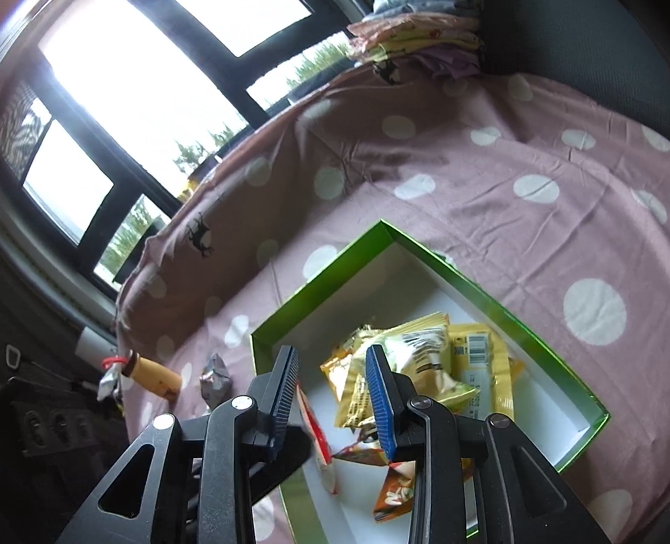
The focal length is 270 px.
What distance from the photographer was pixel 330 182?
1.667 feet

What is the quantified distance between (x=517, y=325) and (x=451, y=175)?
0.31 meters

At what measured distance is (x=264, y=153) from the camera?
0.54 m

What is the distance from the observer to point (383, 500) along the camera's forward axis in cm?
12.7

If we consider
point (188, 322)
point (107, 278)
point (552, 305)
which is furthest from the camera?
point (107, 278)

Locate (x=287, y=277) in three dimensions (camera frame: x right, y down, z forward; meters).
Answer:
(-0.083, 0.010, 0.459)

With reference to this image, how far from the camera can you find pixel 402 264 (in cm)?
30.9

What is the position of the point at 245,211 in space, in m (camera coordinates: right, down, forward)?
(-0.197, -0.135, 0.556)

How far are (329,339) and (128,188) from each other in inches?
47.89

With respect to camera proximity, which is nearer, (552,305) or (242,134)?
(552,305)

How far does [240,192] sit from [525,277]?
0.55 metres

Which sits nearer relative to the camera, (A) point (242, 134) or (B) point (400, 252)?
(B) point (400, 252)

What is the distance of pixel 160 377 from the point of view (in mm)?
438

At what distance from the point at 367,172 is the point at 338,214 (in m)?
0.10

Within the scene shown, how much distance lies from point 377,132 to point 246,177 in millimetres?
296

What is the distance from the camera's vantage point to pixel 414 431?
2.71 inches

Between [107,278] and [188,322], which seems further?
[107,278]

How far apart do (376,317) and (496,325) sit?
14.2 cm

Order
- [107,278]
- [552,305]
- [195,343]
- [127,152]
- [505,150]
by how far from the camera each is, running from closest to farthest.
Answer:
[552,305]
[505,150]
[195,343]
[127,152]
[107,278]

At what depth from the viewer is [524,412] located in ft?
0.46

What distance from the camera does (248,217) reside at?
0.56 meters

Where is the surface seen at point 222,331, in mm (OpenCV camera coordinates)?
(-221, 116, 483)

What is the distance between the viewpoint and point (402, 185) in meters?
0.42
